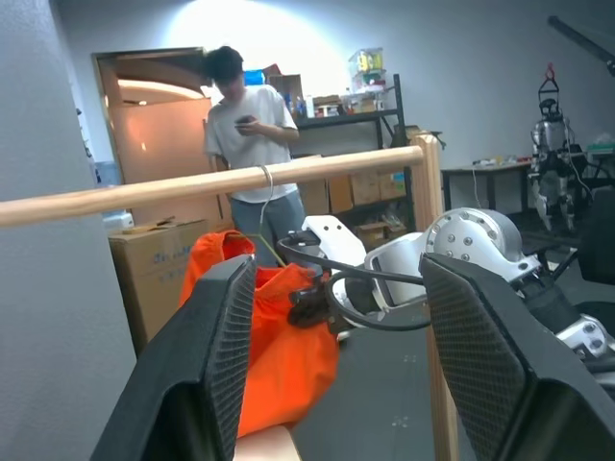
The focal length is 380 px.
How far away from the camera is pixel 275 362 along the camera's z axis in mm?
400

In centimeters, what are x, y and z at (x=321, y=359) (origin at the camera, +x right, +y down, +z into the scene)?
(1.3, 13.0, 38.6)

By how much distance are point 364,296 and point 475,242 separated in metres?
0.10

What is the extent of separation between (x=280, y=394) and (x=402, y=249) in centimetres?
20.5

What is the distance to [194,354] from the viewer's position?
0.211 feet

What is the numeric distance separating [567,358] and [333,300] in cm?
27.8

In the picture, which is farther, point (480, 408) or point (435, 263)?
point (435, 263)

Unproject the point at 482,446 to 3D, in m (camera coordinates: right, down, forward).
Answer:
(0.034, 0.042, 0.074)

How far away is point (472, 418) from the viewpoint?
0.08m

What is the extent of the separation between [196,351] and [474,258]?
0.26 meters

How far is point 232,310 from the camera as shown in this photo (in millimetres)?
79

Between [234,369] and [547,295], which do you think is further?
[547,295]

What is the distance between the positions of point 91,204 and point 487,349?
0.47m

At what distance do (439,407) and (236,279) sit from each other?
588 mm

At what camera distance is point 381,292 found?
12.53 inches

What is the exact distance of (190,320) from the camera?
7.2 cm

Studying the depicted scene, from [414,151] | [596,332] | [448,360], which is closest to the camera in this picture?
[448,360]

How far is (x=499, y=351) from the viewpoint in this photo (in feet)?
0.22

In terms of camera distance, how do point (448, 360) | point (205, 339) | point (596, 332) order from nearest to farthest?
point (205, 339) → point (448, 360) → point (596, 332)

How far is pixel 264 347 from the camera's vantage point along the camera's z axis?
40.3cm

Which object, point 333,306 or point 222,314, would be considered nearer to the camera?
point 222,314

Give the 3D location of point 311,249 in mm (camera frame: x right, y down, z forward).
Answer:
(3, 17, 376)

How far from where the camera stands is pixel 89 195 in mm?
443
